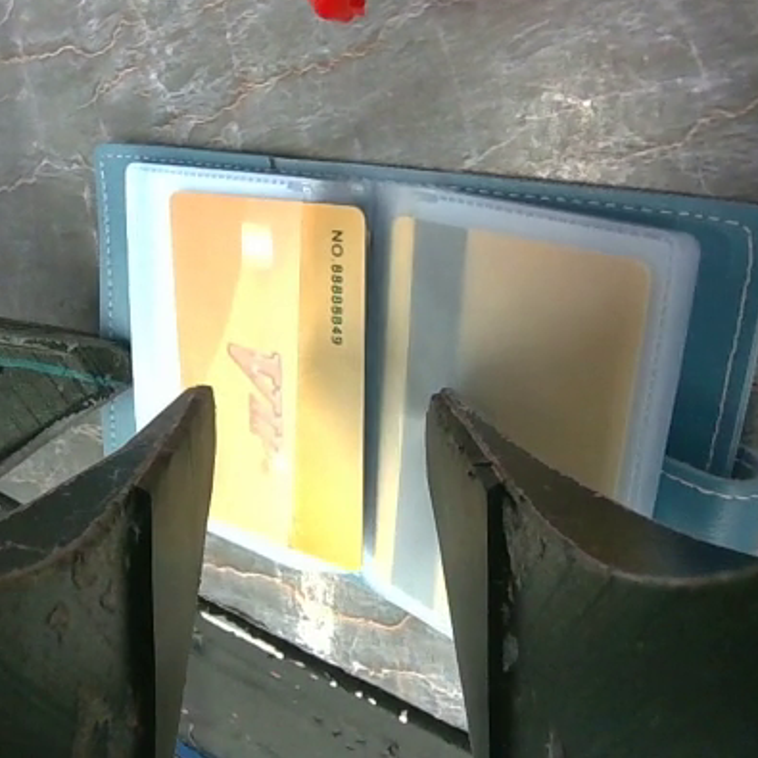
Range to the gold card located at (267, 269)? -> 0.166 m
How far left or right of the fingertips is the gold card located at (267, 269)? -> left: 0.011 m
